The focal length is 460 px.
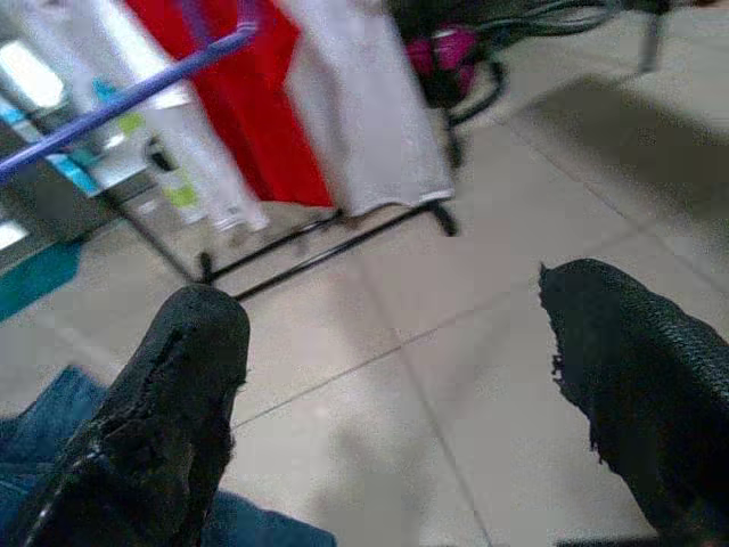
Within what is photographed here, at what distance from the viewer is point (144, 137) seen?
38.74 inches

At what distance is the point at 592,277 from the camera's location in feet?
0.28

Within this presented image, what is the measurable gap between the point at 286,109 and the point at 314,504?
0.74m

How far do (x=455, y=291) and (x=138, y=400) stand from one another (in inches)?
35.71

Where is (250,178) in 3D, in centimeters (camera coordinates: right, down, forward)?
(-26.8, -20.9, 105.8)

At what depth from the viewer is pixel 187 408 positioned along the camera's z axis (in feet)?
0.23

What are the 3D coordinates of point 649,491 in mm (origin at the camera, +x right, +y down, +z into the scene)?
(43, 34, 70)

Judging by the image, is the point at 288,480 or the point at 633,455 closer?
the point at 633,455

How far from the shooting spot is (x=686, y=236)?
83.4 centimetres

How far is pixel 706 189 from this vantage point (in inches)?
34.09

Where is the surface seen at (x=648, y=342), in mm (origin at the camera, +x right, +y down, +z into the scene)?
(43, 11, 69)

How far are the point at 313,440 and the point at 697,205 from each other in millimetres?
849

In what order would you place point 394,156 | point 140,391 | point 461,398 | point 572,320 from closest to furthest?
point 140,391 → point 572,320 → point 461,398 → point 394,156

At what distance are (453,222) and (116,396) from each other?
101.8 cm

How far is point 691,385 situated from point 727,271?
36.28 inches

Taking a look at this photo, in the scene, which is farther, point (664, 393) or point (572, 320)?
point (572, 320)

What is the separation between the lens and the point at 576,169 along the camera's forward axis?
100.4 cm

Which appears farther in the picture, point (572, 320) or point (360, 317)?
point (360, 317)

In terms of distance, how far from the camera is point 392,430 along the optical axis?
0.83m

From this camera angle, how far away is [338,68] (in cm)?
92.1

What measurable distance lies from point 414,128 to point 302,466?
0.73m

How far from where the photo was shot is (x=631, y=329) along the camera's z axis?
73 mm

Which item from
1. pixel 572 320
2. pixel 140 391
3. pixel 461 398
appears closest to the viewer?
pixel 140 391
